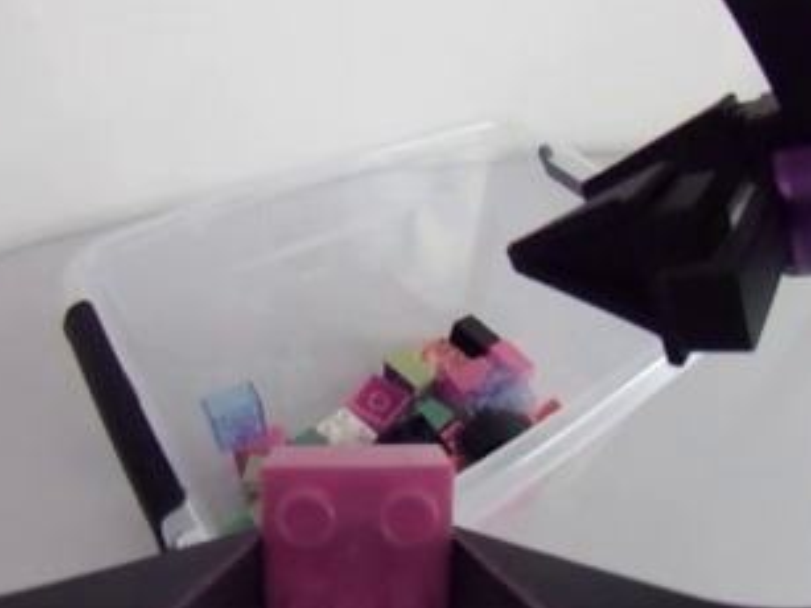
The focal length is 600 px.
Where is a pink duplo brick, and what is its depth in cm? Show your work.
Location: (360, 516)
Edges: (262, 541), (450, 541)
Size in the image = 450 - 262 = 188 px
Physical size ≈ 3.0 cm
Distance from the camera = focal length × physical size / size in the image = 600 × 3.0 / 188 = 9.6 cm
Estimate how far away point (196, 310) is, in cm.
29.4
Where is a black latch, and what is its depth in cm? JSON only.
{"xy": [122, 426], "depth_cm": 18.5}
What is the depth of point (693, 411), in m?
0.42
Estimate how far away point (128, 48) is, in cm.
43.6
